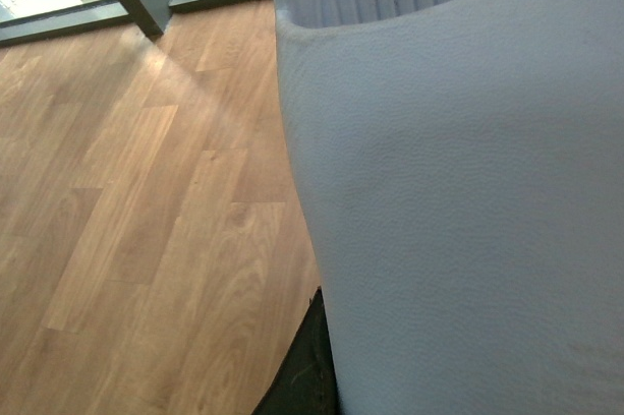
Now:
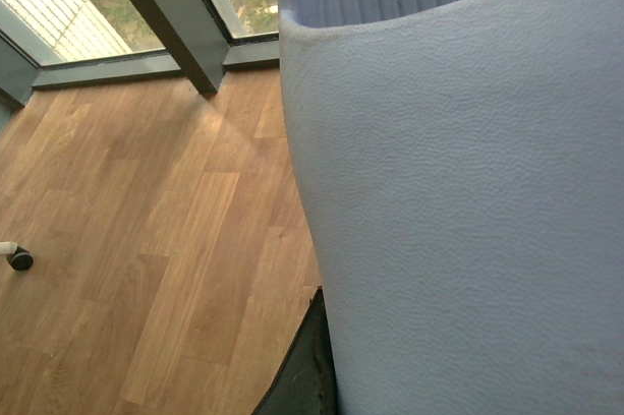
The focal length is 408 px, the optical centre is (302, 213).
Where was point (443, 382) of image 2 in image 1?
moved
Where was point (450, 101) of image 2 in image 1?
moved
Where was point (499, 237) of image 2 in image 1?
moved
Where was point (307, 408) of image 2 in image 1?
on the gripper
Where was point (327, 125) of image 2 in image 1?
moved
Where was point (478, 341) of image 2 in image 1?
moved
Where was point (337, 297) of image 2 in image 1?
on the gripper
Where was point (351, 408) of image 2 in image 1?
on the gripper
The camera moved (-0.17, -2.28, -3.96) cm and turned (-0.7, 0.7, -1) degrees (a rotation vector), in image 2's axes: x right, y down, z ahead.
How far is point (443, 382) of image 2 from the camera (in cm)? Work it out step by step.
In image 1: it moved, so can't triangulate
Depth ≈ 6.1 cm
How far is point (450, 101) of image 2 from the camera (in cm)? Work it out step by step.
In image 1: it moved, so can't triangulate
Depth ≈ 5.9 cm
